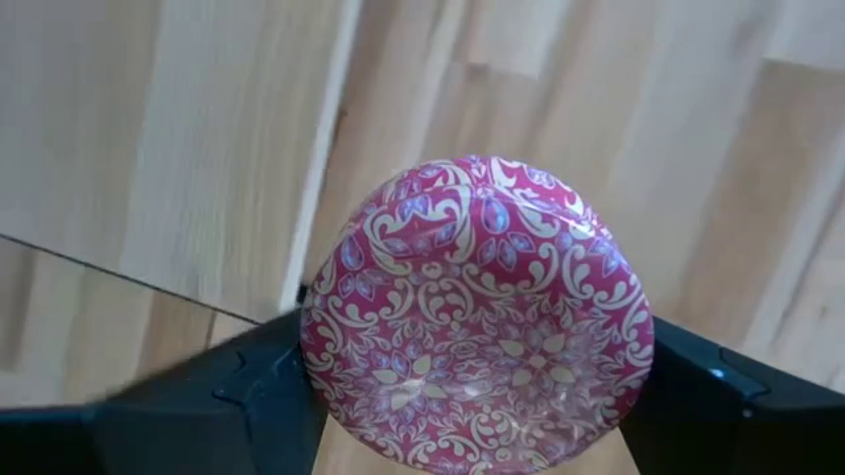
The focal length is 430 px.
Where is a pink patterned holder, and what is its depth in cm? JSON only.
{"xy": [479, 331], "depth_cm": 7.9}
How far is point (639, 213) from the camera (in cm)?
19.7
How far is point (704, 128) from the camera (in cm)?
18.9
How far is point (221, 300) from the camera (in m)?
0.194
